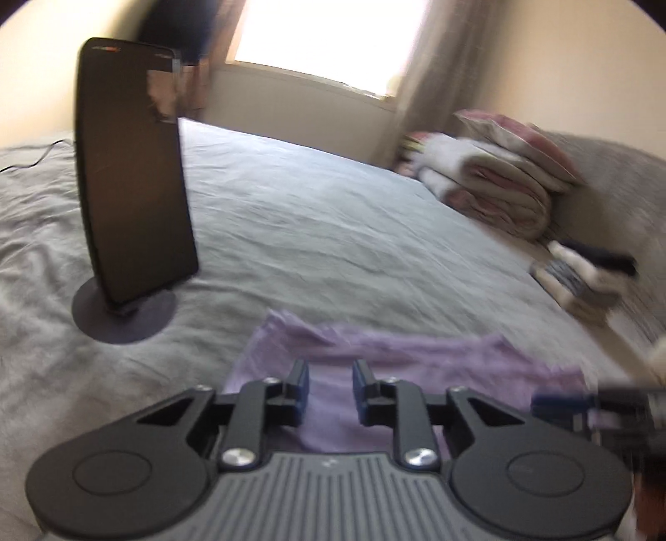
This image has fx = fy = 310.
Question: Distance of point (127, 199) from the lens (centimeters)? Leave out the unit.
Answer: 14.1

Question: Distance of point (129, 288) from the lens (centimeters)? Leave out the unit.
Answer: 14.7

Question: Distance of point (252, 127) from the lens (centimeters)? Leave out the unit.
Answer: 219.7

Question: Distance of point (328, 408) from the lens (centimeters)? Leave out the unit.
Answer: 15.8

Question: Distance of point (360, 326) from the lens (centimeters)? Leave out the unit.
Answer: 25.7

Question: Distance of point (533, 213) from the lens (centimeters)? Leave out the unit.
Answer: 107.6

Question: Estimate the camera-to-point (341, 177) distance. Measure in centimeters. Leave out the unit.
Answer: 88.4

